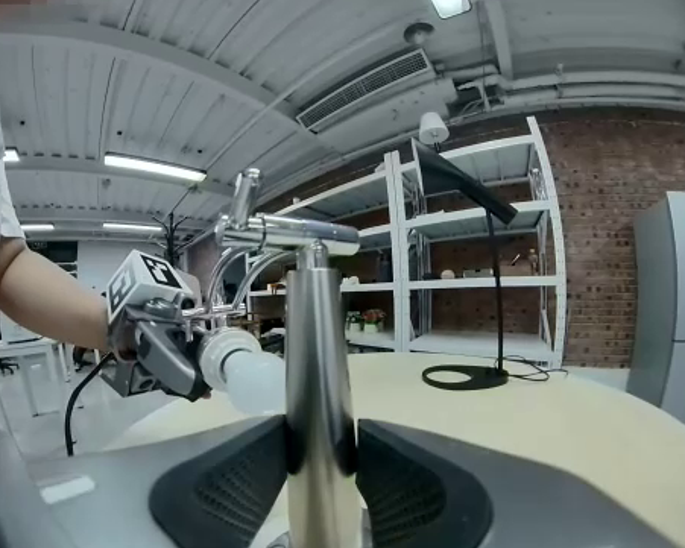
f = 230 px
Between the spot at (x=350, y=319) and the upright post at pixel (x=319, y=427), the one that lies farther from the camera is the spot at (x=350, y=319).
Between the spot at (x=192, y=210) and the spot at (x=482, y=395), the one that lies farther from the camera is the spot at (x=192, y=210).
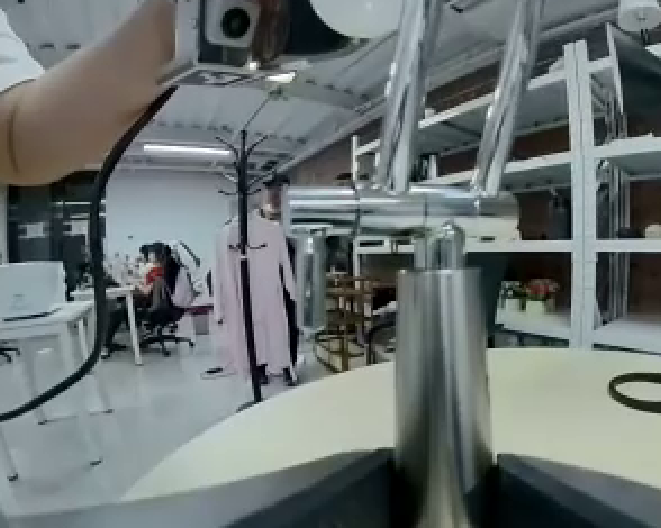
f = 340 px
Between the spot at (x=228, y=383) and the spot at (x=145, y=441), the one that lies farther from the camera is the spot at (x=228, y=383).
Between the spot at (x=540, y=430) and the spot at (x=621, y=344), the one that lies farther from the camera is the spot at (x=621, y=344).
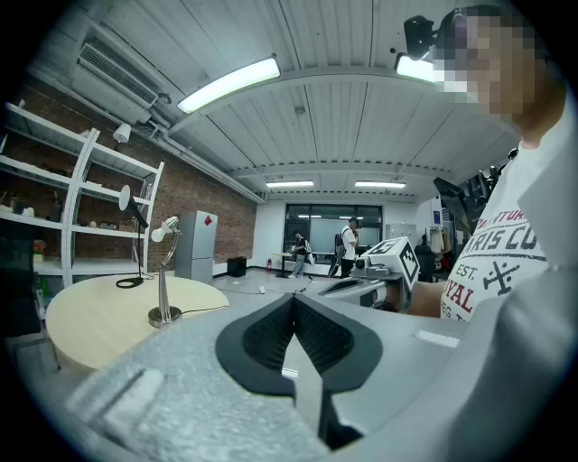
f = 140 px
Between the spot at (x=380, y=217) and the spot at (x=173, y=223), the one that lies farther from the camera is the spot at (x=380, y=217).
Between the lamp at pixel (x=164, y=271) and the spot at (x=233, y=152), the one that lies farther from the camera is the spot at (x=233, y=152).
